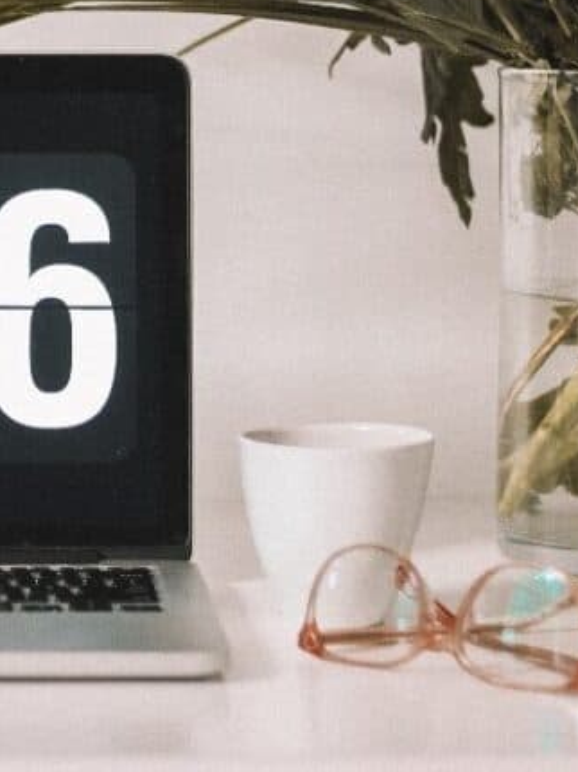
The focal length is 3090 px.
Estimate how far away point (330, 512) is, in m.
1.195
